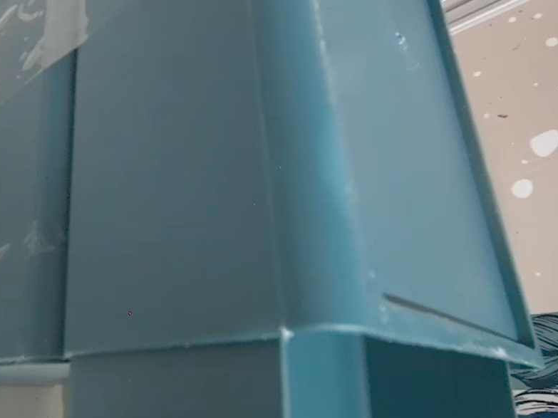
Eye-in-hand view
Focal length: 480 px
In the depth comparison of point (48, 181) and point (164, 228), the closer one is point (164, 228).
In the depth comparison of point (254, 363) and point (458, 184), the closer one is point (254, 363).
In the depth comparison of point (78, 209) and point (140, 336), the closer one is point (140, 336).
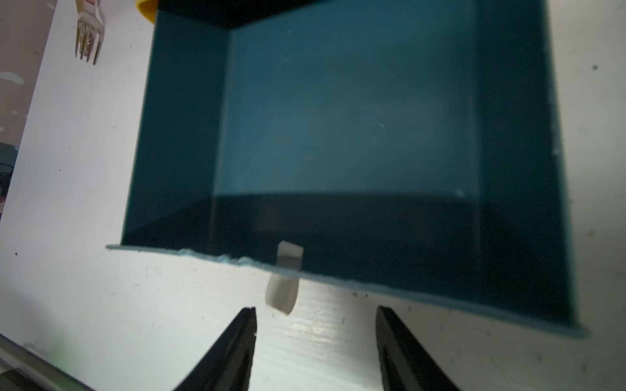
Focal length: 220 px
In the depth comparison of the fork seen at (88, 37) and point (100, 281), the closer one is point (100, 281).
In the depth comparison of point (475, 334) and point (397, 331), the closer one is point (397, 331).
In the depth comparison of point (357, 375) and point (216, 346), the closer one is point (216, 346).
